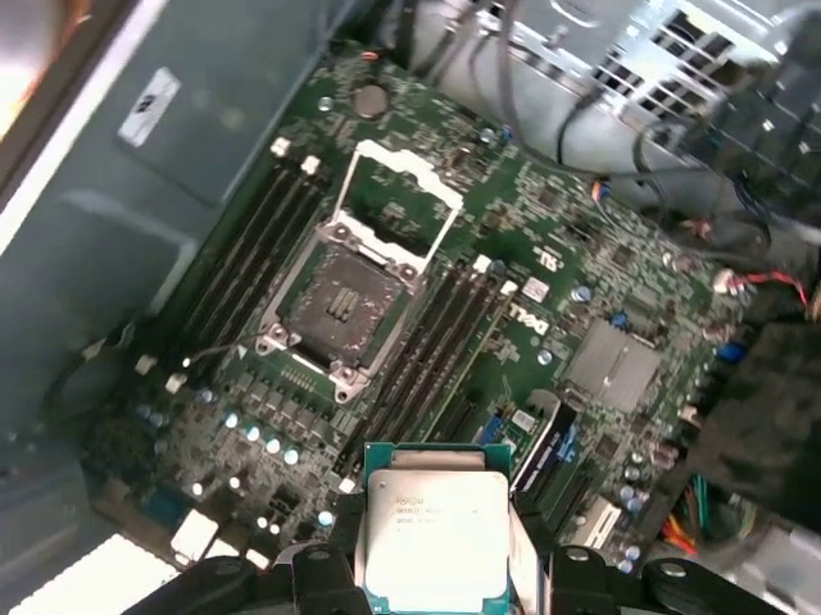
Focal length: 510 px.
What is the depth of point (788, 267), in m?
0.306
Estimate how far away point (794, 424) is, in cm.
23.0
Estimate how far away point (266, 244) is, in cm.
30.5
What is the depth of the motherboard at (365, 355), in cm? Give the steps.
True span ≈ 31.2 cm
Opposite edges: (202, 251), (652, 538)
Span in the image = √((652 − 202)² + (538 − 251)²) = 534 px
Distance from the camera = focal length × true span ÷ span in the image = 510 × 31.2 ÷ 534 = 29.8 cm
